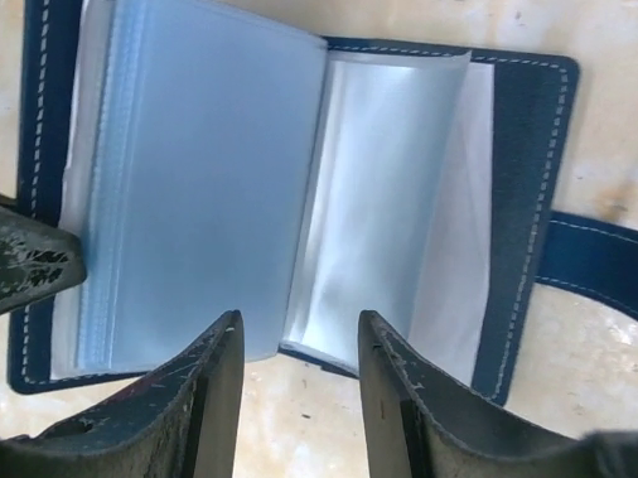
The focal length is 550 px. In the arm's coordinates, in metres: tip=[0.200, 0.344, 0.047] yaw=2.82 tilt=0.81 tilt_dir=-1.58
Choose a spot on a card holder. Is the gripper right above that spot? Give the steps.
Card holder: at (580, 261)
Spot straight below the gripper: (321, 306)
Offset right in the picture ≈ 0.074 m
Offset up in the picture ≈ 0.016 m
Picture right, in the arm's axes = (cos(yaw), sin(yaw)) = (cos(2.82), sin(2.82)) = (-0.949, 0.316)
Picture up, in the arm's axes = (-sin(yaw), cos(yaw)) = (-0.316, -0.949)
Move = offset right × picture right + offset up × picture up = 0.074 × (-0.949, 0.316) + 0.016 × (-0.316, -0.949) = (-0.075, 0.008) m
Target = tip + move = (0.200, 0.344) + (-0.075, 0.008) = (0.125, 0.352) m
Distance to move = √((-0.075)² + 0.008²) = 0.075 m
Lined up (within 0.02 m)? 0.075 ≥ 0.02, so no
